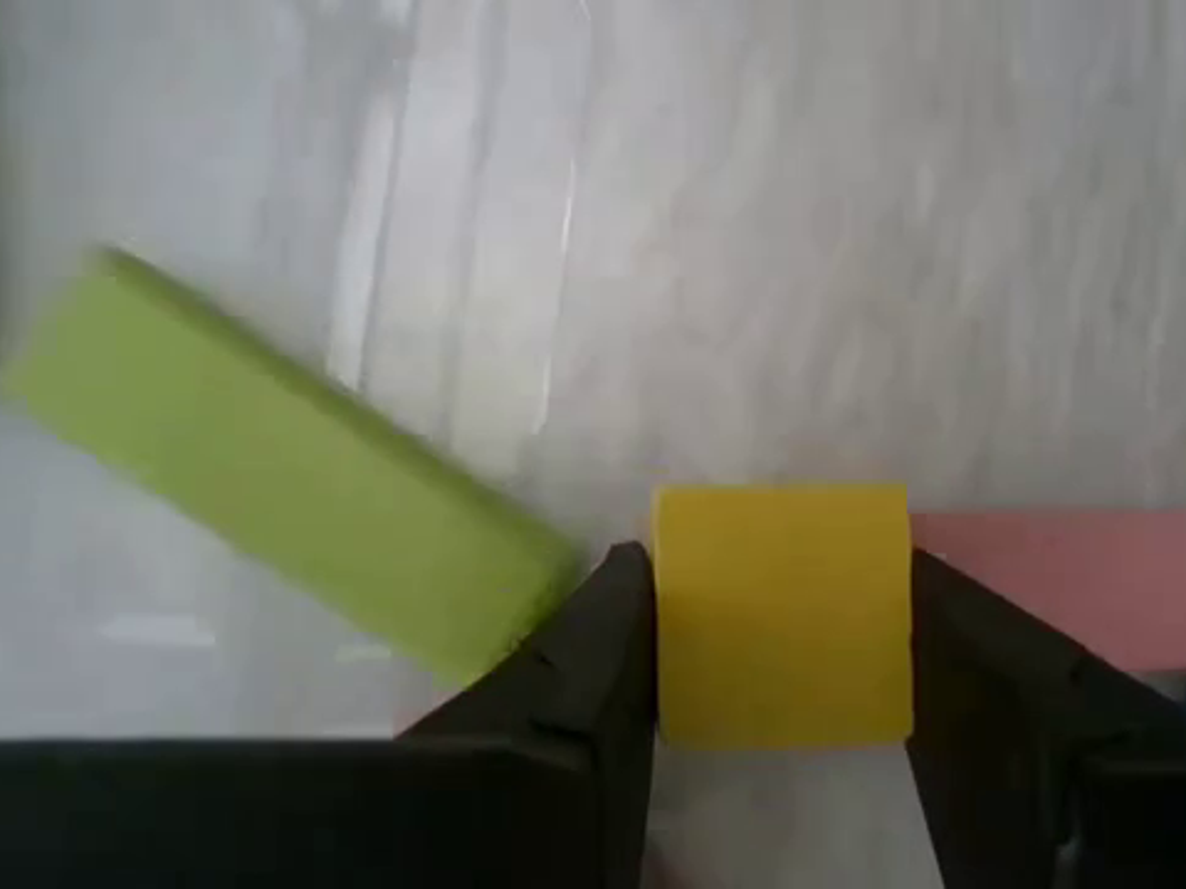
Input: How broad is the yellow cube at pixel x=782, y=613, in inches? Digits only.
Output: 1.1
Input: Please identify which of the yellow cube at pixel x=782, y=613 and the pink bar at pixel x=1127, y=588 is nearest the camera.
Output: yellow cube
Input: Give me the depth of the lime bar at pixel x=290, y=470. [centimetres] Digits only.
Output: 10.6
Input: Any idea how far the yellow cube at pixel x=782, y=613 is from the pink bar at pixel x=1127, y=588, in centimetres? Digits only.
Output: 5.6
